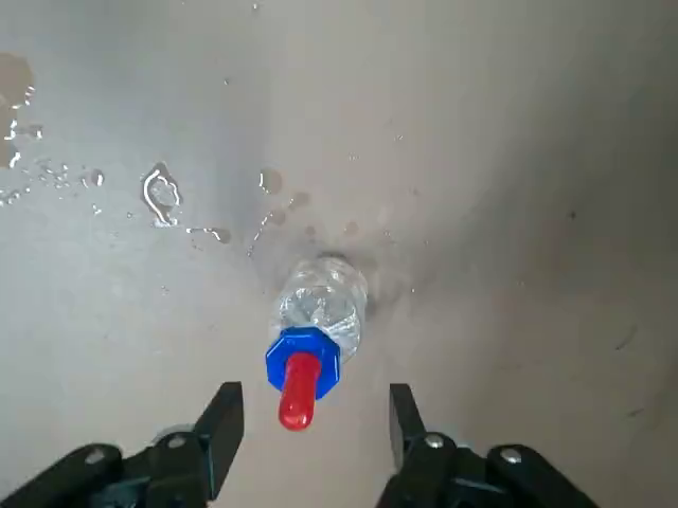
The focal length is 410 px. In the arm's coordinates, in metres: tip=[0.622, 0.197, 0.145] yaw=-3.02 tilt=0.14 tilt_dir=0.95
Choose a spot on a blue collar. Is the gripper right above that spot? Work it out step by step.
Blue collar: at (318, 347)
Spot straight below the gripper: (329, 356)
Gap right in the image ≈ -0.006 m
Gap up in the image ≈ 0.004 m
Image right, in the arm's axes = (cos(yaw), sin(yaw)) = (cos(-3.02), sin(-3.02)) = (-0.993, -0.121)
Image up, in the arm's axes = (-sin(yaw), cos(yaw)) = (0.121, -0.993)
Move = gap right × image right + gap up × image up = -0.006 × (-0.993, -0.121) + 0.004 × (0.121, -0.993) = (0.006, -0.003) m
Target = tip + move = (0.622, 0.197) + (0.006, -0.003) = (0.628, 0.194) m
Length of the move = √(0.006² + (-0.003)²) = 0.007 m
Lined up (within 0.02 m)? 0.007 < 0.02, so yes
